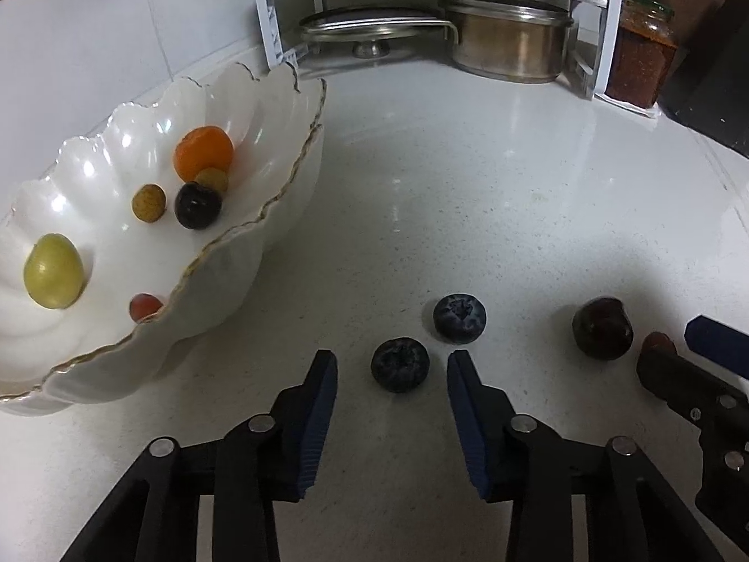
the white scalloped bowl at [193, 277] compared to the dark fruit at [603, 331], nearer ... The white scalloped bowl.
distance from camera to the blueberry at [400, 364] ... 5.0 inches.
the blueberry at [400, 364] est. width ... 0.9 inches.
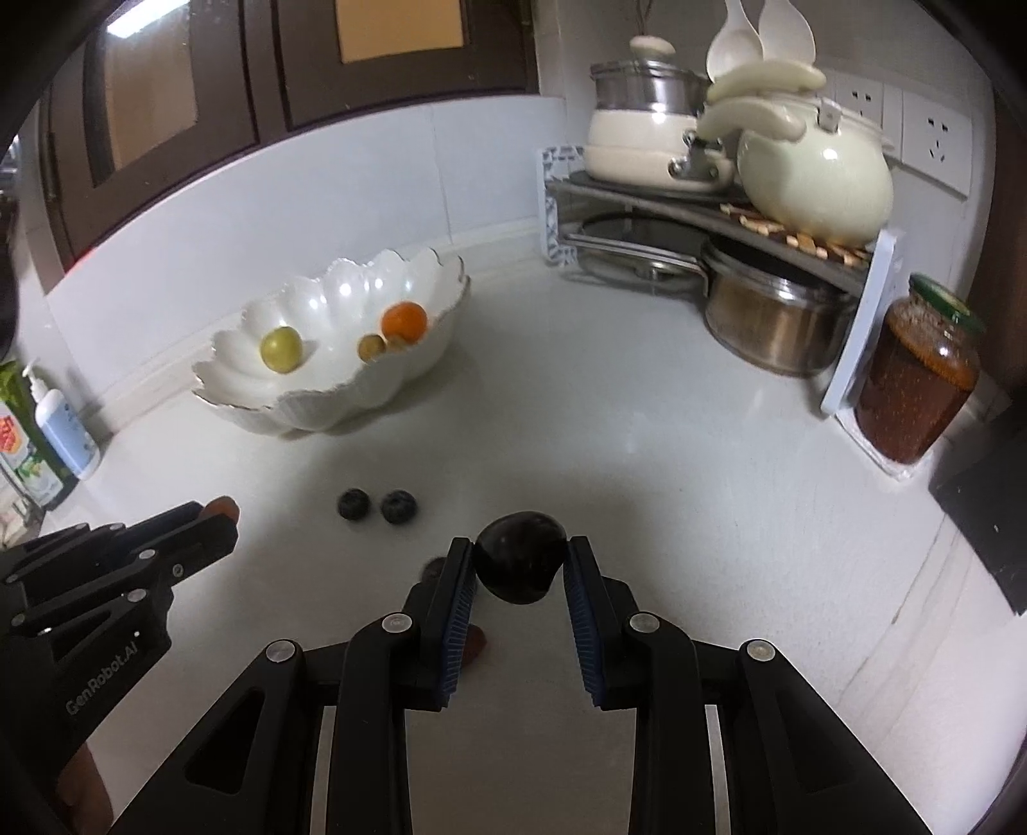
the white scalloped bowl at [333, 308] compared to the green fruit at [283, 346], nearer ... The green fruit.
distance from camera to the round dark purple fruit at [518, 555] ... 4.3 inches.
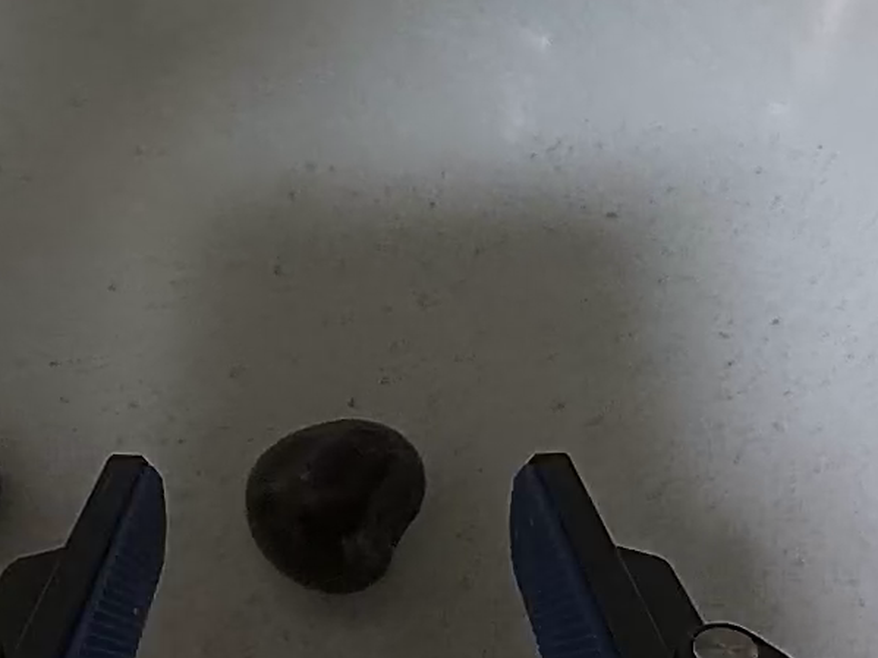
distance from camera to the round dark purple fruit at [336, 491] ... 5.3 inches.
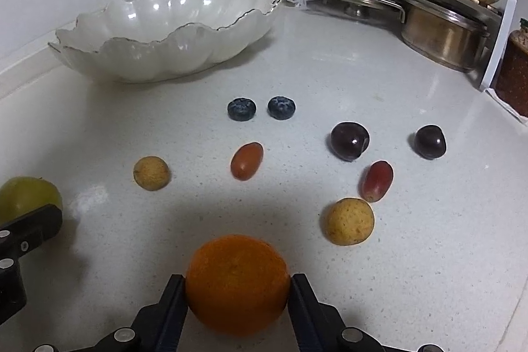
distance from camera to the white scalloped bowl at [160, 31] ... 14.2 inches.
